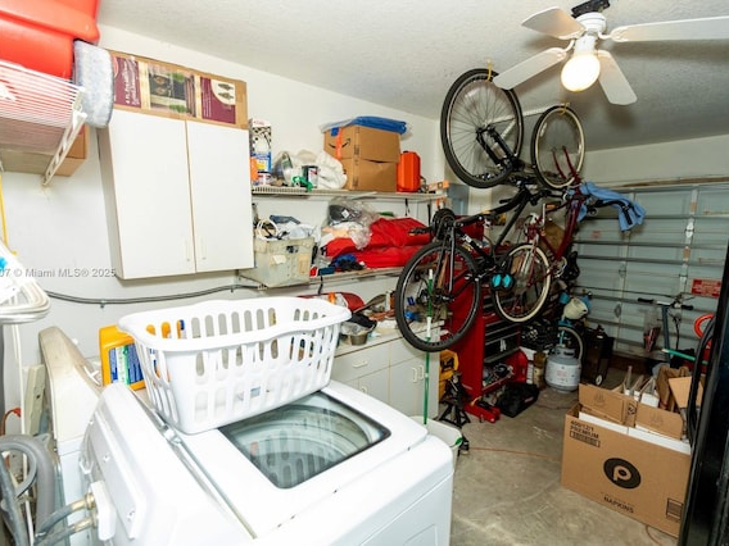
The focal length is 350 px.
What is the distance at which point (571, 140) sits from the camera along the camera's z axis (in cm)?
338

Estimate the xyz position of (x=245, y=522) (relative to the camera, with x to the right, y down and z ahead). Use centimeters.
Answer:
(-21, 44, 62)

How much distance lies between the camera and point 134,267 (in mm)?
1671

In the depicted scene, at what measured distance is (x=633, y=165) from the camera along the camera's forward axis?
4.26 meters

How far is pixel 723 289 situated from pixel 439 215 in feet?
5.01

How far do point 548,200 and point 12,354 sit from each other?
4.32 m

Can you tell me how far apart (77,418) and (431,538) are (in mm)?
988

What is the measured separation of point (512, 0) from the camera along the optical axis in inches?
59.3

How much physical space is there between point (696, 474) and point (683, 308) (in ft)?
10.5

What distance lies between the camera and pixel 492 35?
1.79 meters

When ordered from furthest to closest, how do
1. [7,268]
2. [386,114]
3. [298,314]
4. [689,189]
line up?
[689,189] → [386,114] → [298,314] → [7,268]

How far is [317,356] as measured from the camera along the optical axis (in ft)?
3.42

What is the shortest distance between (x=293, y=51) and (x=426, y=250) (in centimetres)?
141

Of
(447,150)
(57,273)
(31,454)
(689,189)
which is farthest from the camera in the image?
(689,189)

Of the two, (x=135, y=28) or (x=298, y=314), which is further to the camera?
(x=135, y=28)

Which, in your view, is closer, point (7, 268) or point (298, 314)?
point (7, 268)

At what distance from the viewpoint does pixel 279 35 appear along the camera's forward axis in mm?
1789

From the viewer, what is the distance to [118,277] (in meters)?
1.82

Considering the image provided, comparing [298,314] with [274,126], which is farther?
[274,126]

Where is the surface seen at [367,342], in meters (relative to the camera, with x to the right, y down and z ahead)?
(0.02, 0.47, 2.39)

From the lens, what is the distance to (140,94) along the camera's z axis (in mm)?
1605

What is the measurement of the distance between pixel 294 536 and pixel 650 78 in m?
3.07

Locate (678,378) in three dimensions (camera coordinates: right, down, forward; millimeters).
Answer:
(1747, 589, 1974)
